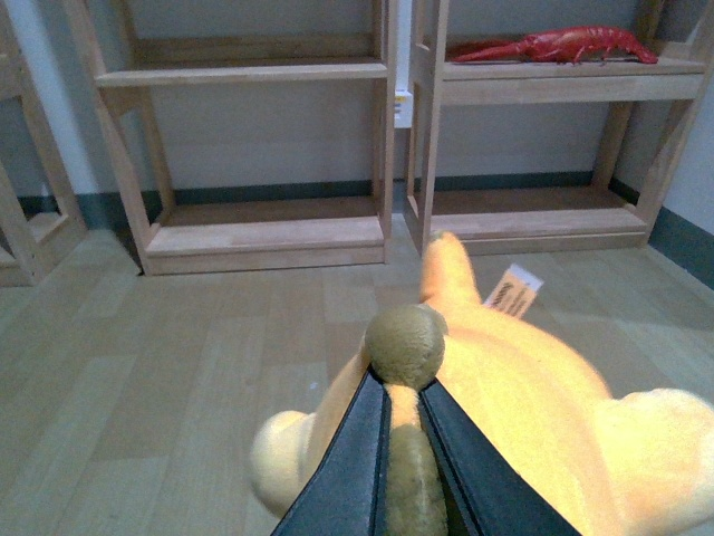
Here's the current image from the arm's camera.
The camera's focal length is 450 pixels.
Input: The orange-yellow plush toy at (524, 391) — depth? Round it. Use a full sentence.
Output: The range from the camera to the orange-yellow plush toy at (524, 391) is 11cm.
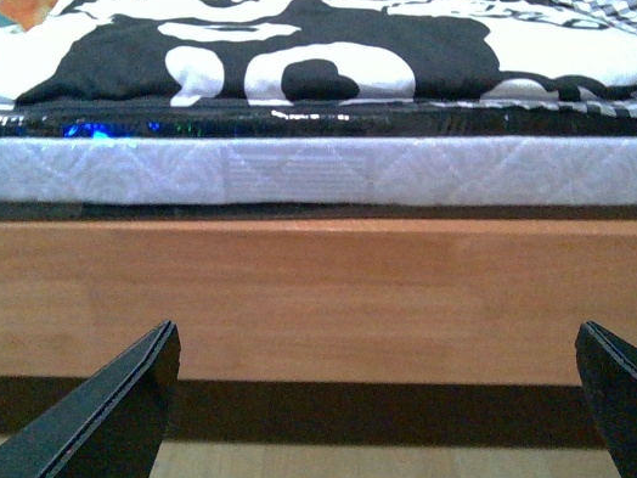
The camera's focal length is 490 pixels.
Input: The white quilted mattress at (334, 169) — depth? Round it. Use a full sentence.
Output: The range from the camera to the white quilted mattress at (334, 169) is 35cm.
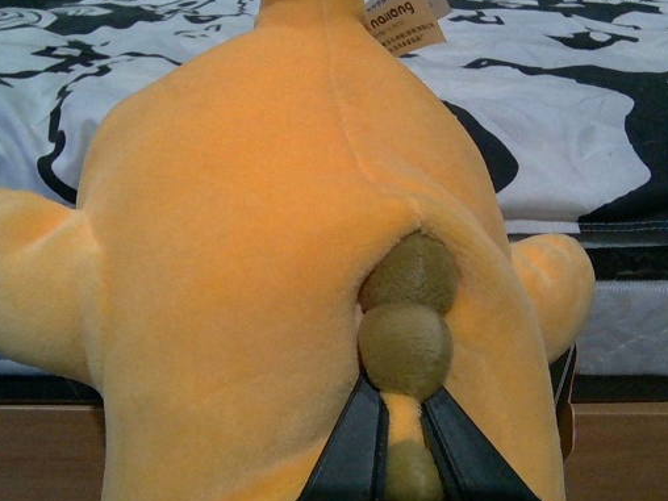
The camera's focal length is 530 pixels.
Input: The orange plush toy at (257, 270) — depth? Round it. Use a full sentence.
Output: The range from the camera to the orange plush toy at (257, 270) is 10cm.
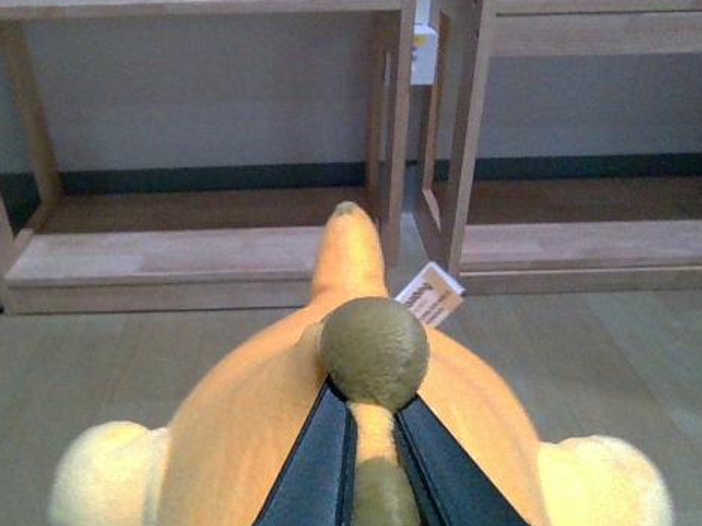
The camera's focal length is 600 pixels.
Input: The spot at pixel (692, 453) — depth? Round it. Use a full sentence.
Output: The range from the camera to the spot at pixel (692, 453) is 80cm.
